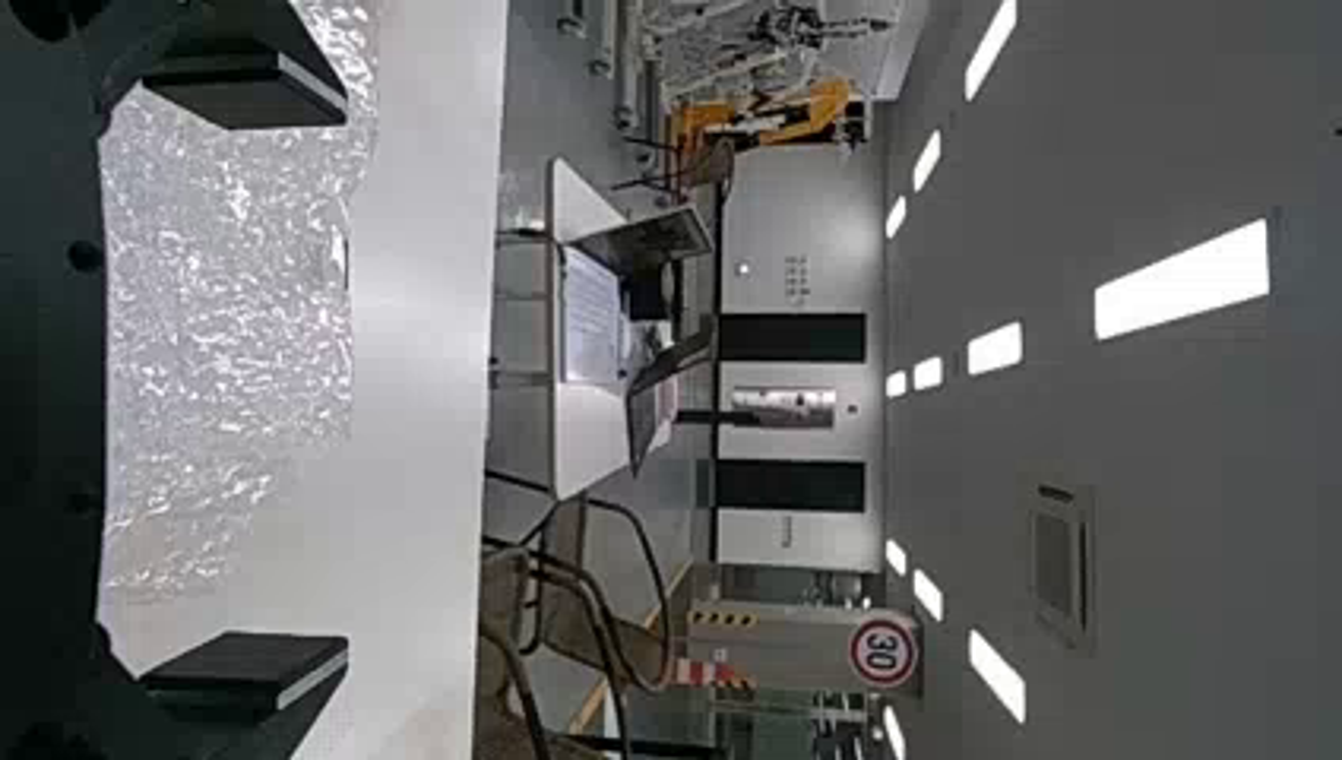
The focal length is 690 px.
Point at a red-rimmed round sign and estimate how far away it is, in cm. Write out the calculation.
Pixel: (881, 650)
Edge pixels: (884, 622), (884, 688)
Span in the image = 688 - 622 = 66 px
Actual span: about 42.8 cm
Distance = focal length * actual span / span in the image = 690 * 42.8 / 66 = 447.5 cm
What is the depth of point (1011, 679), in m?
4.305
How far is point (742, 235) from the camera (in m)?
7.566
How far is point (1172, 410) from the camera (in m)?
2.777
